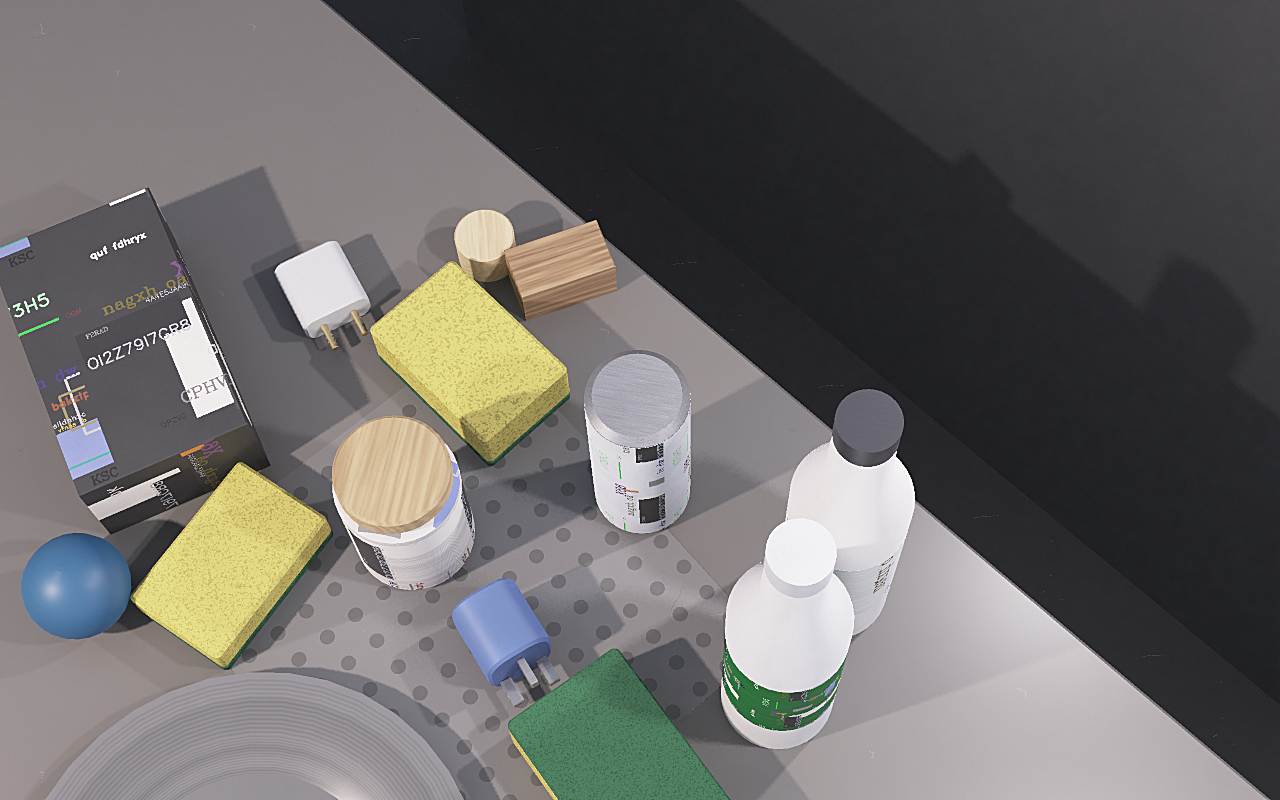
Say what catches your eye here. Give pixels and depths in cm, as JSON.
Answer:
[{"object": "bottle", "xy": [859, 497], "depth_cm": 86.8}, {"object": "can", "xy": [639, 440], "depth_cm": 93.1}]

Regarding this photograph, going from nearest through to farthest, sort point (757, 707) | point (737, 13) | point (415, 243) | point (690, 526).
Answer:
1. point (757, 707)
2. point (690, 526)
3. point (415, 243)
4. point (737, 13)

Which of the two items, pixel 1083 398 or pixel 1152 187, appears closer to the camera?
pixel 1152 187

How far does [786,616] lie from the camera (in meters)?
0.837

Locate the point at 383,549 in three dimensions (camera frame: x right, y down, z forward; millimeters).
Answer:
(-132, 77, 976)

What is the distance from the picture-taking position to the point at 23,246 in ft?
3.486

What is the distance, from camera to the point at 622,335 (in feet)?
3.613

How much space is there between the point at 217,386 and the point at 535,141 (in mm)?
947

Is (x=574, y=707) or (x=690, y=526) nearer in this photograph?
(x=574, y=707)

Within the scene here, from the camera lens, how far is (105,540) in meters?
1.023

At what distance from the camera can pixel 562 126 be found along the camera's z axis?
6.352ft

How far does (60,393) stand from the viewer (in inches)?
40.39

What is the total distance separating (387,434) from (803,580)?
267 mm

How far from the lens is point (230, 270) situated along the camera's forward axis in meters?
1.124

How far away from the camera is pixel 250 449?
41.11 inches

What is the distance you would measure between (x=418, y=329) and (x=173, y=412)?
14.1cm

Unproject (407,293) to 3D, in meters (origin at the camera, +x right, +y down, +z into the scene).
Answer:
(-0.137, -0.063, 1.115)

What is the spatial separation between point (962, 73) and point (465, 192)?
1.294ft
